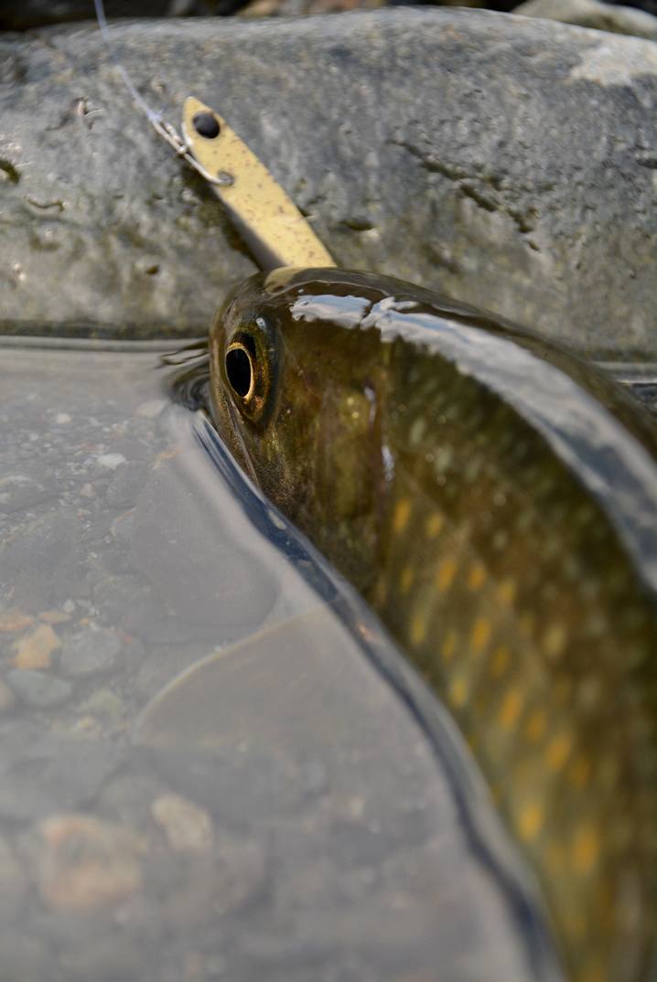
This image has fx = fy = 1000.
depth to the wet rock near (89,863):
18.4 cm
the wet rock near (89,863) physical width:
1.8 cm
